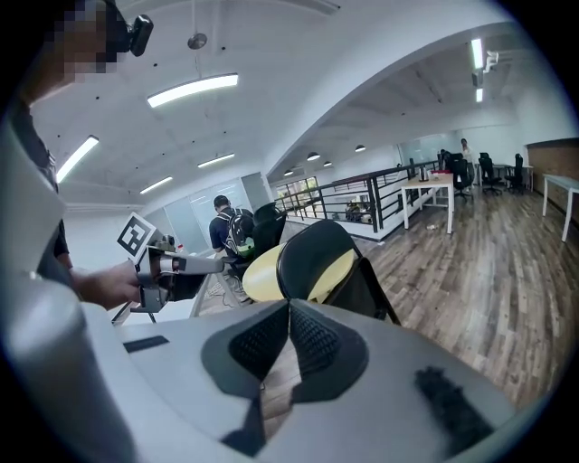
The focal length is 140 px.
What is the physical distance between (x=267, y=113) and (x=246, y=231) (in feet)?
12.649

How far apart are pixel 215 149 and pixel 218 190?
1.507 m

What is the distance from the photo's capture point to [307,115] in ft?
6.903

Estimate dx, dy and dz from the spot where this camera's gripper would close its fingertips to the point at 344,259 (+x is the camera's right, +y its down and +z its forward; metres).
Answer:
(0.233, 0.069, 0.463)

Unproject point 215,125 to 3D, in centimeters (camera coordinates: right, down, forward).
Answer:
(-220.3, -304.1, 301.9)

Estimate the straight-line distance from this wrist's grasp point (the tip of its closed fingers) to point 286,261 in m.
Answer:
0.323

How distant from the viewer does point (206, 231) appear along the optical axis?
15.860 ft

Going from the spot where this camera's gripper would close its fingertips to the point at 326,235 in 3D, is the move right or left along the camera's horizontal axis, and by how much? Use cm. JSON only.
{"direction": "right", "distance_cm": 14.8}

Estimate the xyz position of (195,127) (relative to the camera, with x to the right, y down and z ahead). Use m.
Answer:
(-2.660, -2.842, 2.742)

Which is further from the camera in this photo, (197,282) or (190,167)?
(190,167)

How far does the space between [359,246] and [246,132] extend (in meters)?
4.953

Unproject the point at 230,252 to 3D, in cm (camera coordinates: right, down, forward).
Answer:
(-67.0, 23.2, 138.0)

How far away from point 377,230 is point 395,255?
0.611 metres

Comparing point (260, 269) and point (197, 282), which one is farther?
point (260, 269)

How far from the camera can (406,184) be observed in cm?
172.5

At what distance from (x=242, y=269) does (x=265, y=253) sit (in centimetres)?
59.9

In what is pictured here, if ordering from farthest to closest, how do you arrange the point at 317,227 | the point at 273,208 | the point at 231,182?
1. the point at 231,182
2. the point at 273,208
3. the point at 317,227

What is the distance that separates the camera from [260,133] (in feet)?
14.111

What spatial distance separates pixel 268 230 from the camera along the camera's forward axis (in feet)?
3.966

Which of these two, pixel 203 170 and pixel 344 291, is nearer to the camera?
pixel 344 291

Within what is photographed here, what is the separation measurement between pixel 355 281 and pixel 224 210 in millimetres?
1446

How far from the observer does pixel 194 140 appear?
3244mm

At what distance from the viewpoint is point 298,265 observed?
0.448 metres

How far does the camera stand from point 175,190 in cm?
403.8

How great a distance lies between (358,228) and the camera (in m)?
2.336

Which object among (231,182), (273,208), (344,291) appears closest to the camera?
(344,291)

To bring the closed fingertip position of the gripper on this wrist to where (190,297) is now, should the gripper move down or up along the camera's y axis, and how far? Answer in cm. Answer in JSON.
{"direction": "down", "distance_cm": 7.8}
